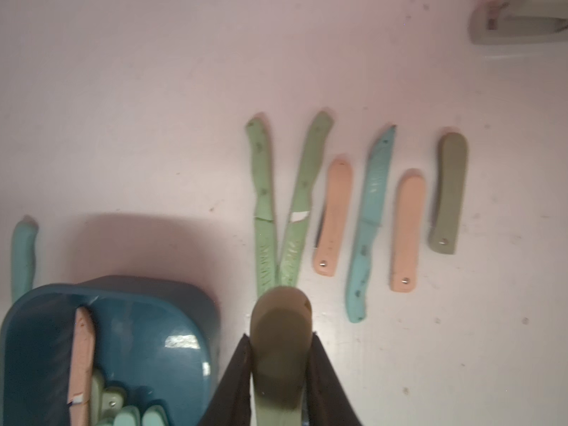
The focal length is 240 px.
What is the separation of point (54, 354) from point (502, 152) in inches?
18.01

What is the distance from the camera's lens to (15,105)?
0.801 ft

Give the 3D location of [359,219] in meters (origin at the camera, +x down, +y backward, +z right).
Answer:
(0.006, -0.226, 0.072)

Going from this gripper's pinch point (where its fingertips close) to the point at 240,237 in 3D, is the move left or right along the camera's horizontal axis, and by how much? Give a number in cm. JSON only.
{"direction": "left", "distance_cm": 4.4}

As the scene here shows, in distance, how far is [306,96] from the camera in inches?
9.06

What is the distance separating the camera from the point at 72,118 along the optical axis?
242 millimetres

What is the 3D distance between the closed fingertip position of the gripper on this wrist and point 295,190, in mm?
152

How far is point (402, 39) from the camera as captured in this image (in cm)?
22.4

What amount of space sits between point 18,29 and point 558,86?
52.5 centimetres

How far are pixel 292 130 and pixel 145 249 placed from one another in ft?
0.606

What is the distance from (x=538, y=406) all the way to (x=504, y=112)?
10.32 inches

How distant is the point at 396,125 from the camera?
226 millimetres

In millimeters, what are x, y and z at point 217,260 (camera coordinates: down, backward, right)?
(44, -238, -67)

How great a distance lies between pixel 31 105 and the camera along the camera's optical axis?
0.243 meters

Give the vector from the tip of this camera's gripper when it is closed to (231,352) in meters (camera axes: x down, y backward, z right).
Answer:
(0.080, -0.145, -0.054)

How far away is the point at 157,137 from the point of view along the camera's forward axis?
23.9cm

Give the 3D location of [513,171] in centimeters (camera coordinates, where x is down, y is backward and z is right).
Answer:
(-3.6, -22.2, 21.4)

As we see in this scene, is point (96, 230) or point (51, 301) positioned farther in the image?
point (96, 230)

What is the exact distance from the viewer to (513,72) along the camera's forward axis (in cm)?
22.0

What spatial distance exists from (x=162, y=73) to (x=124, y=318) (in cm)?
23.2

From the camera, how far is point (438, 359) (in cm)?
23.1

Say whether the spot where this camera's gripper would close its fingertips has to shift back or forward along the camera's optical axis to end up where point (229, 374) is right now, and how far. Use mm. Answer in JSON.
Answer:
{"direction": "back", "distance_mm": 23}

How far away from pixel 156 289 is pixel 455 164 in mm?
282
